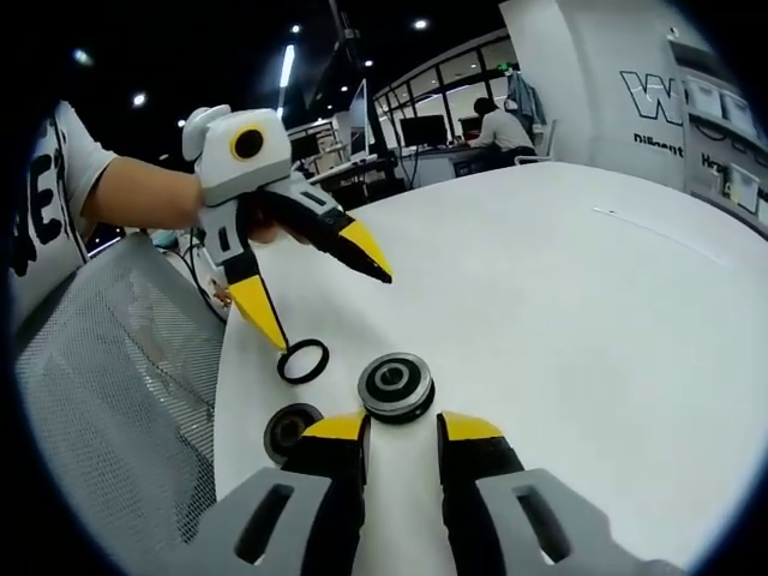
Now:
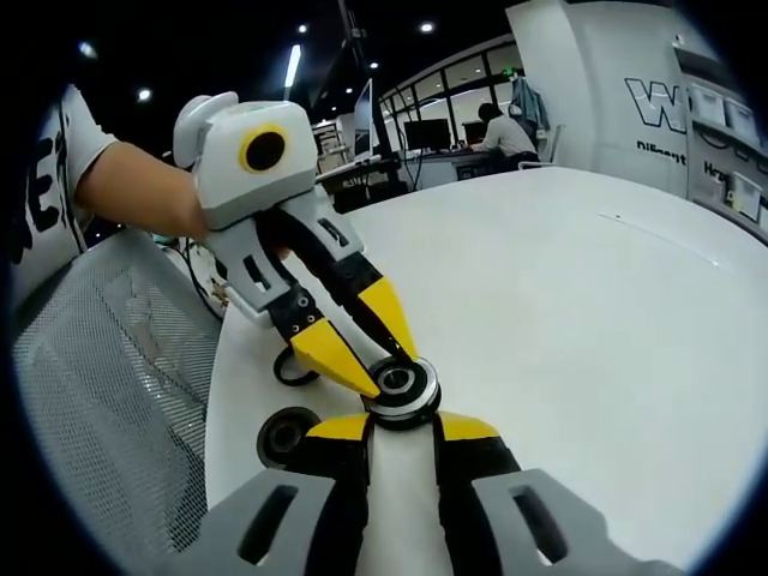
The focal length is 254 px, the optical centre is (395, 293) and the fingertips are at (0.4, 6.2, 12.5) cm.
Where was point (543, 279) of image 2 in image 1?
[536, 275]
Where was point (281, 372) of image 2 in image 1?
[284, 371]
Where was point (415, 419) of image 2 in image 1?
[410, 414]
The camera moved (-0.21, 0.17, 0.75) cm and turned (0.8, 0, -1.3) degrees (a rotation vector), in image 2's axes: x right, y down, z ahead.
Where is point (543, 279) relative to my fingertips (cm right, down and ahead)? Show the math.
In image 1: (536, 275)
Lens distortion: too large to triangulate
Depth ≈ 20.2 cm
Right of the camera ≈ 13.4 cm
Down from the camera ≈ -1.4 cm
Offset = (right, down, depth) − fingertips = (13.4, -1.4, 20.2) − (0.4, 6.2, 12.5) = (13.0, -7.6, 7.7) cm
Between the fingers? no
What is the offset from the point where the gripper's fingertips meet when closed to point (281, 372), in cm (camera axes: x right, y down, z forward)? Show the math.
In image 1: (284, 371)
Lens distortion: too large to triangulate
Depth ≈ 17.4 cm
Right of the camera ≈ -8.7 cm
Down from the camera ≈ 6.0 cm
Offset = (right, down, depth) − fingertips = (-8.7, 6.0, 17.4) − (0.4, 6.2, 12.5) = (-9.1, -0.2, 4.9) cm
Between the fingers? no
